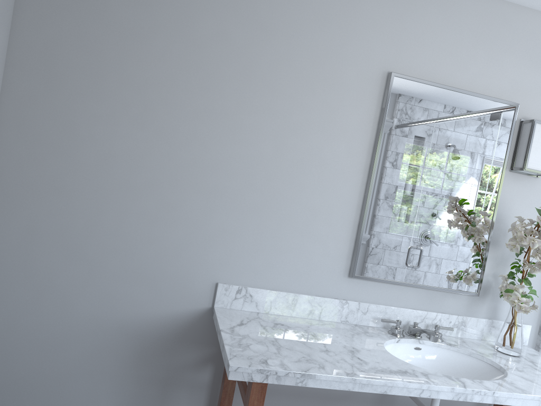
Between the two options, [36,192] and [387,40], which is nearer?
[36,192]

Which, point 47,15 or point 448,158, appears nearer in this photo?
point 47,15

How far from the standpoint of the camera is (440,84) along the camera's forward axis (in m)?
2.22

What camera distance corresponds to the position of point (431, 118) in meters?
2.23

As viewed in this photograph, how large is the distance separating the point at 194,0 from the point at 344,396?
1953 millimetres

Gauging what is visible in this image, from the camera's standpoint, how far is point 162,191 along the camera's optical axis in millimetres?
2032

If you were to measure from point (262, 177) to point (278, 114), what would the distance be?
29cm

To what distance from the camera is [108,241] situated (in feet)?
6.58

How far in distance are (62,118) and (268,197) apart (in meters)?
0.93

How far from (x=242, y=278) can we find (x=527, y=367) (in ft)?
4.33

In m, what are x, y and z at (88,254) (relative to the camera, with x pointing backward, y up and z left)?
(-1.99, -0.22, 0.77)

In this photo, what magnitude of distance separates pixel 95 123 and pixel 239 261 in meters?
0.86

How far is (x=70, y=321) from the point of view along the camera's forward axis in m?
2.00

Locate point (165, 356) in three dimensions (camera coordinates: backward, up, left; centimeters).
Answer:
(-210, -69, 47)

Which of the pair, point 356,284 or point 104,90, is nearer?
point 104,90

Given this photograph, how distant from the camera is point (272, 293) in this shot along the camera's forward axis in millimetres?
2148

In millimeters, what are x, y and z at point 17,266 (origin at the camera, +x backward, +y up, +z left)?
(-1942, -264, 1050)

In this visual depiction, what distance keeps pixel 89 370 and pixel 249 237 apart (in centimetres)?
90

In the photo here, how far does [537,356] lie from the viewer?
2.29 metres

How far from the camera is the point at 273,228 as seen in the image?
7.04 feet

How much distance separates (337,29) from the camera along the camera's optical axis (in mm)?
2126
